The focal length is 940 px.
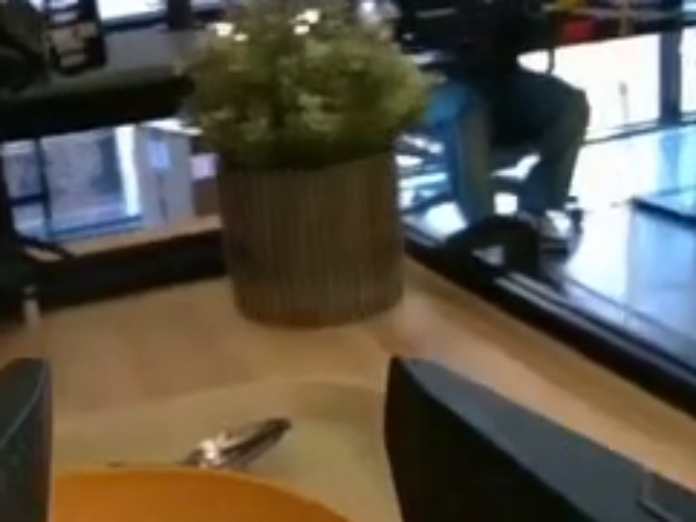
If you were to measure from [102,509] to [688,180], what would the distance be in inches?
154.75

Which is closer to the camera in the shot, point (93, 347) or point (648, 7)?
point (93, 347)

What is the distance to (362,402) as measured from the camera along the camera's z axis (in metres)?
0.53

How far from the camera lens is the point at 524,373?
0.59 meters

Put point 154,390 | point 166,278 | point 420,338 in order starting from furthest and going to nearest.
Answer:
point 166,278
point 420,338
point 154,390

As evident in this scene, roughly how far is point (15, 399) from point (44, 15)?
55.0 cm

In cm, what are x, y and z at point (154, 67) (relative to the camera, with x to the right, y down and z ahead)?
(-22.8, -22.8, 108.1)

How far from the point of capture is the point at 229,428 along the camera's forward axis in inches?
20.75

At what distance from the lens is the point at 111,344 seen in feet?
2.18

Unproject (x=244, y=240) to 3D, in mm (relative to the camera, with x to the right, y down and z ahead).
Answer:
(-76, -14, 675)

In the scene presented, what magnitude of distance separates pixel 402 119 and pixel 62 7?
24.4cm

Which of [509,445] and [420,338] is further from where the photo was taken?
[420,338]

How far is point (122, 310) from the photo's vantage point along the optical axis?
728 mm

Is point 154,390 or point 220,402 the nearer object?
point 220,402

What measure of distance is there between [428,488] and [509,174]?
3.30m

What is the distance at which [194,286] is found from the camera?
0.77 metres

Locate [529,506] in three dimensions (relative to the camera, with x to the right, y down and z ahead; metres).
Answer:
(0.014, 0.019, 0.080)

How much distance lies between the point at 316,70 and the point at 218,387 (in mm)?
216

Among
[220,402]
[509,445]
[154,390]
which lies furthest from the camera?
[154,390]

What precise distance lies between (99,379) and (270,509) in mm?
243

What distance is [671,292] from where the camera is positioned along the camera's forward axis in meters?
3.15

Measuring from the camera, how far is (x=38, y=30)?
55.7 cm

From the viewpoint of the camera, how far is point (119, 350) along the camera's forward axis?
652mm
